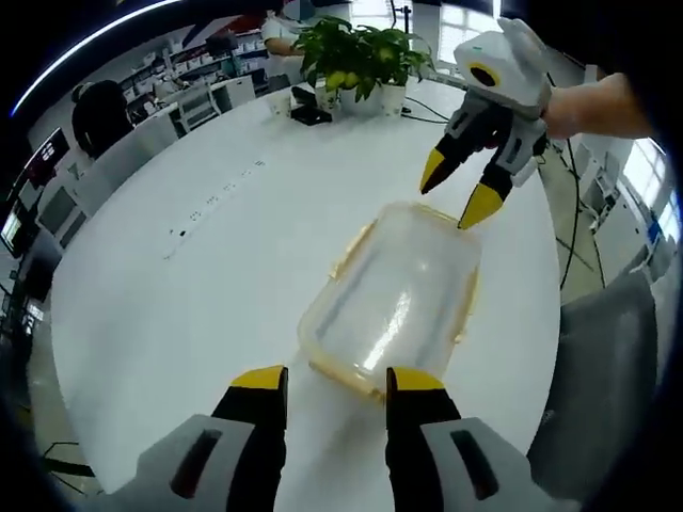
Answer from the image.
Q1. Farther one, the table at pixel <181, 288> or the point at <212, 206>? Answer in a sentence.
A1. When the table at pixel <181, 288> and the point at <212, 206> are compared by camera distance, the farther is the point at <212, 206>.

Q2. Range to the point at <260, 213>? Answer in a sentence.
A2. The point at <260, 213> is at a depth of 32.4 cm.

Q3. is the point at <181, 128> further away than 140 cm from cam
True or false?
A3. true

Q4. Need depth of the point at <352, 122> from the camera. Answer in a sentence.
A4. The point at <352, 122> is at a depth of 52.3 cm.

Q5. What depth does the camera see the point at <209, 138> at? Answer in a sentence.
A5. Relative to the camera, the point at <209, 138> sits at a depth of 55.8 cm.

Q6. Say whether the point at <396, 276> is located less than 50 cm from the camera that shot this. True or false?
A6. true

